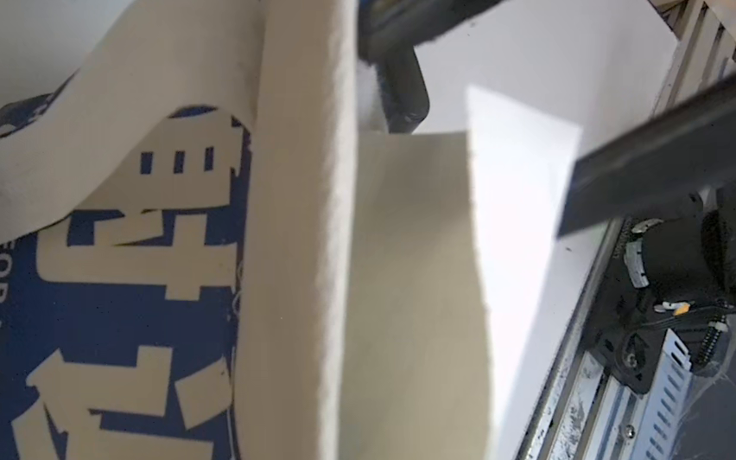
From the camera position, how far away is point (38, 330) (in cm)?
16.1

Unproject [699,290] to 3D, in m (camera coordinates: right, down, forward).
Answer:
(0.240, 0.041, 0.461)

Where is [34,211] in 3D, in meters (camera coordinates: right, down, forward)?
(-0.106, -0.006, 0.171)

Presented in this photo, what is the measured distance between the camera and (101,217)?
0.163 m

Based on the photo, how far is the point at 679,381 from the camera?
513 mm

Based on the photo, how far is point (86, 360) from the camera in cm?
15.1

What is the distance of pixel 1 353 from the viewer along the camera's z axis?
0.163 meters

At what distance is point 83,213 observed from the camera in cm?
16.6

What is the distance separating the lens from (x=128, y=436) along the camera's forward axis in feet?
0.461

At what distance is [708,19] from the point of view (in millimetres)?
661

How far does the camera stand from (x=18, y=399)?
0.156m

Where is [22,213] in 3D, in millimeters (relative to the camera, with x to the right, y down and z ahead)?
(-112, -5, 173)
